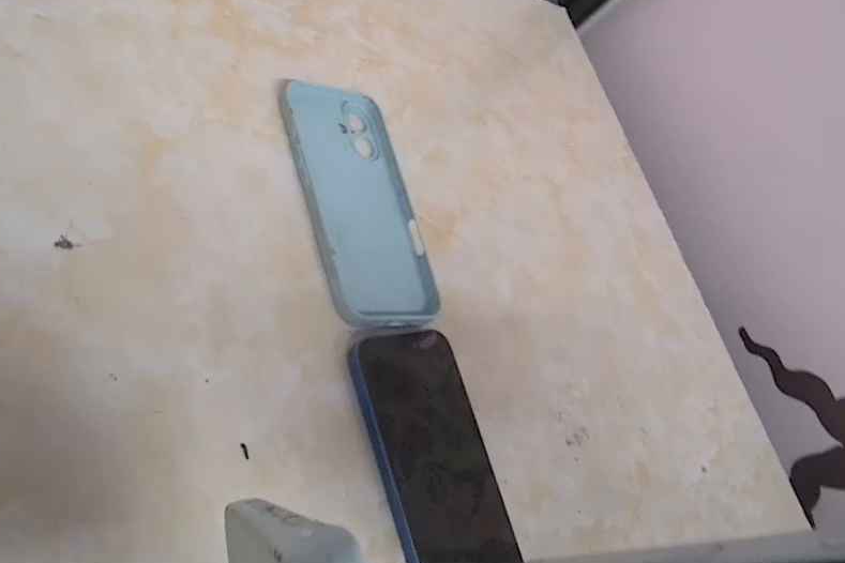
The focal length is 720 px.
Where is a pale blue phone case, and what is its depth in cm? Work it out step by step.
Pixel: (368, 236)
Edge pixels: (328, 87), (393, 326)
Span in pixels = sqrt((393 - 328)^2 + (326 - 87)^2) = 248 px
True span: about 15.4 cm
Depth = focal length * true span / span in pixels = 720 * 15.4 / 248 = 44.7 cm
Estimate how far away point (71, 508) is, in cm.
26.6
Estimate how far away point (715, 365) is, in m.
0.61
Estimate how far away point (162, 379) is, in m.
0.31
